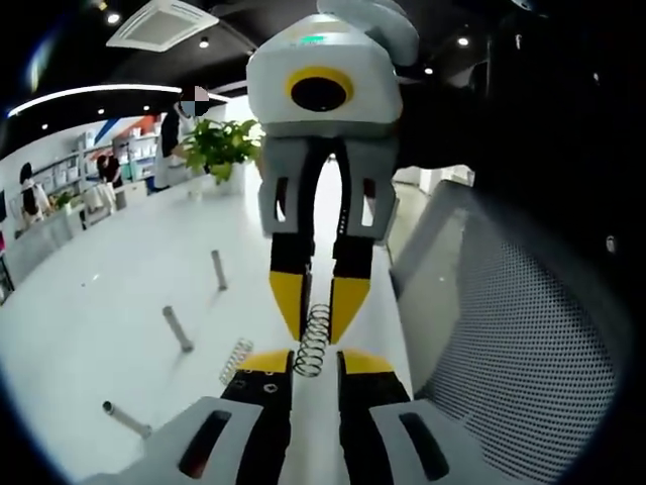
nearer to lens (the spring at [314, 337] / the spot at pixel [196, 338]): The spring at [314, 337].
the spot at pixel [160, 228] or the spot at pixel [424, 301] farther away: The spot at pixel [160, 228].
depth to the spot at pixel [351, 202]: 0.118 meters.
